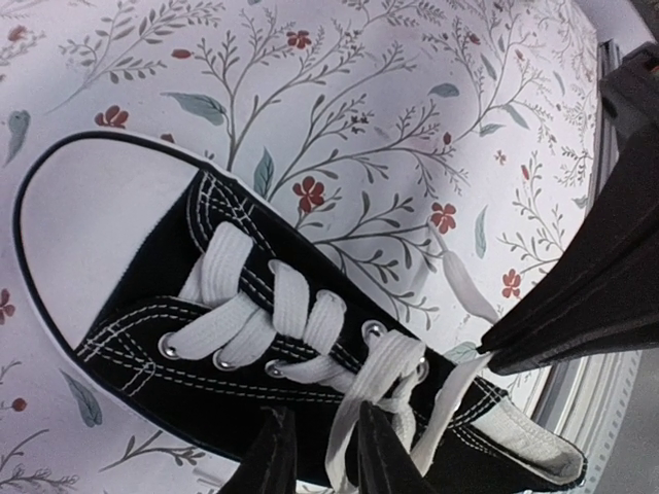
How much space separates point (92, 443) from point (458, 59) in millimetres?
297

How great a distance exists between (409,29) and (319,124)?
4.15 inches

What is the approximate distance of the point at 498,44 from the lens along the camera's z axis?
230mm

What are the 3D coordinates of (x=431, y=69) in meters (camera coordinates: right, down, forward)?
(0.066, -0.108, 0.195)

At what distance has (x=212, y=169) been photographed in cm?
10.8

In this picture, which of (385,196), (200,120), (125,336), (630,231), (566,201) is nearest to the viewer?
(630,231)

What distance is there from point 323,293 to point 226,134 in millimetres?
89

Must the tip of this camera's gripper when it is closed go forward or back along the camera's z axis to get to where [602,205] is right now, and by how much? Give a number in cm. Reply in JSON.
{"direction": "back", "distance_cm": 2.4}

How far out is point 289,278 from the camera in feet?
0.311

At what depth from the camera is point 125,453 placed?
0.110m

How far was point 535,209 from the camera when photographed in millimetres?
208

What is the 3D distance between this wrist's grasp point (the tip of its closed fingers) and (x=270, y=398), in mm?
24

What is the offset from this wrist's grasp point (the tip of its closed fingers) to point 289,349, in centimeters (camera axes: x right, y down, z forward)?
(-1.1, -2.1, 0.4)

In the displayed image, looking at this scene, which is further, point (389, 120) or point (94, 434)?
point (389, 120)

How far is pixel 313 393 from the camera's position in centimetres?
11.2

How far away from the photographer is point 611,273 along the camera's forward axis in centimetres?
6.5

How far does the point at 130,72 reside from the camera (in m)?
0.134

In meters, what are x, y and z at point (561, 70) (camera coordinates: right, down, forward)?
(0.232, -0.169, 0.264)

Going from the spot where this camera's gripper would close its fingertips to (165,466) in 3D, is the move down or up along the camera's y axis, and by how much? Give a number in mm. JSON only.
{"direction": "down", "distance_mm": 41}

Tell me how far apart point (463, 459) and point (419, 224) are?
113mm

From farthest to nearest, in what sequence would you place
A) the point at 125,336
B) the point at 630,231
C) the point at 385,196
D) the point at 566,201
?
the point at 566,201
the point at 385,196
the point at 125,336
the point at 630,231

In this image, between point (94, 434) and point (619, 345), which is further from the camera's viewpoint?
point (94, 434)

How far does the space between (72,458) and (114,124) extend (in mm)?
146

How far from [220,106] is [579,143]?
0.960 ft

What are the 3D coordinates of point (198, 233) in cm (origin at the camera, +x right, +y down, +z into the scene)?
(-3.5, -0.3, 9.2)

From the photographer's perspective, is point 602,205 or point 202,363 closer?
point 602,205

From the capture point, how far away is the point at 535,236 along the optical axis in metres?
0.204
